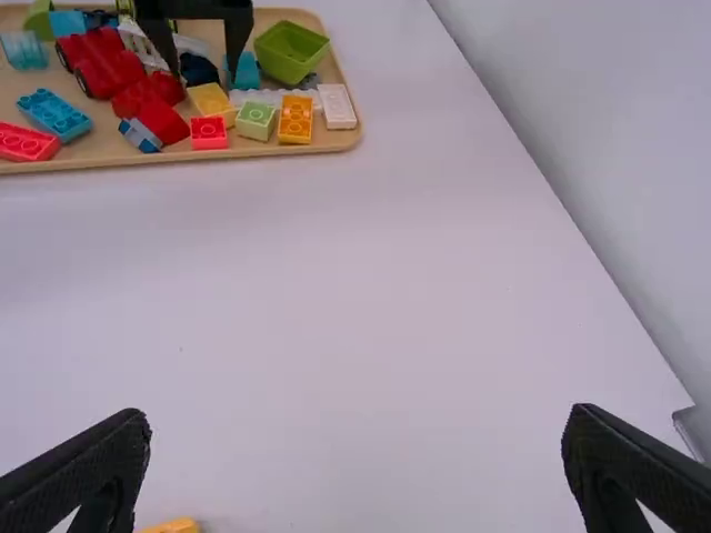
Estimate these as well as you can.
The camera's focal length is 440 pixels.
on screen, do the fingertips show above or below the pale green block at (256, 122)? Below
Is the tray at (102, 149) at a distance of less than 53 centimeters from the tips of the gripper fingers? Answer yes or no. Yes
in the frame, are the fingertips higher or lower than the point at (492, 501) Higher
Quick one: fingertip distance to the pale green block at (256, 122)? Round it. 39 centimeters
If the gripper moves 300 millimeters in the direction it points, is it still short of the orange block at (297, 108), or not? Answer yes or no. Yes
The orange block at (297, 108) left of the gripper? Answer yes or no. Yes
